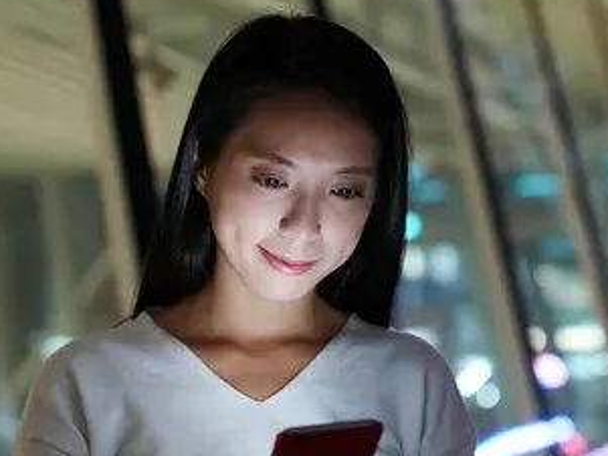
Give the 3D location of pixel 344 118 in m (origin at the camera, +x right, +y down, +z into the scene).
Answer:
(0.04, -0.11, 1.71)

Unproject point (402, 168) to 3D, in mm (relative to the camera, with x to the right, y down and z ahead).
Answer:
(103, -62, 1814)

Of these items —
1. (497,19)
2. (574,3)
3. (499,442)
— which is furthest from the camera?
(574,3)

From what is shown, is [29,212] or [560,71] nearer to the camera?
[29,212]

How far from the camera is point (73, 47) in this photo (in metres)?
3.09

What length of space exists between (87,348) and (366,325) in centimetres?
30

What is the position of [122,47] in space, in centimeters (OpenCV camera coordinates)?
(-31, -31, 296)

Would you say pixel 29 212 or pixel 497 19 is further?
pixel 497 19

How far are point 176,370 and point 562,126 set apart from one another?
4.57 m

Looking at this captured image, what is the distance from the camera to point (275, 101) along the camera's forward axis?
170 centimetres

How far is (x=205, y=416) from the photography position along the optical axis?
1686 mm

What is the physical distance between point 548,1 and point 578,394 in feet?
6.56

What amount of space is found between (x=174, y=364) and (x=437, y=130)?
133 inches

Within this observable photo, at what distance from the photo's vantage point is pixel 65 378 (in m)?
1.68

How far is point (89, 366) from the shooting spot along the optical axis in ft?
5.54

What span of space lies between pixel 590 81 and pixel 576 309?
173 cm

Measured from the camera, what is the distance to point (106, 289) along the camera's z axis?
3.16 metres

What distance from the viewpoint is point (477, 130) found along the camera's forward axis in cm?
506

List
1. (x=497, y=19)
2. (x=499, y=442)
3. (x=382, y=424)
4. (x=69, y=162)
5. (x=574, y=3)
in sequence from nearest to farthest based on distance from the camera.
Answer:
(x=382, y=424) → (x=69, y=162) → (x=499, y=442) → (x=497, y=19) → (x=574, y=3)

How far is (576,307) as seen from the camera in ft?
19.1

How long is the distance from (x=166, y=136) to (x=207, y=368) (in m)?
1.65

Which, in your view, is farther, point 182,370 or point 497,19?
point 497,19

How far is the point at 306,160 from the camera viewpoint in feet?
5.50
